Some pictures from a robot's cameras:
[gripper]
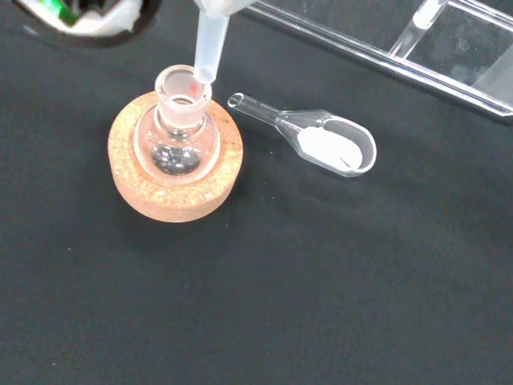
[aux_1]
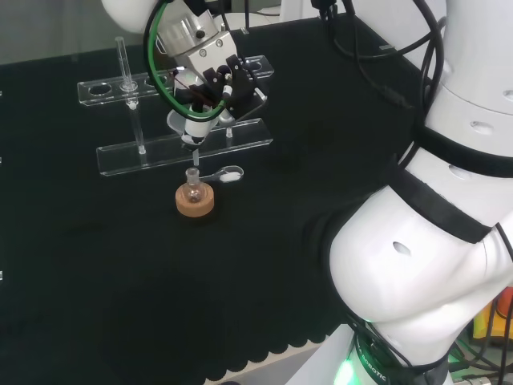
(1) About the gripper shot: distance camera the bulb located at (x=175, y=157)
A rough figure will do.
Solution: 11 inches
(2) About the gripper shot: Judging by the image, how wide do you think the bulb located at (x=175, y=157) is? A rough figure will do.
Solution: 2 inches
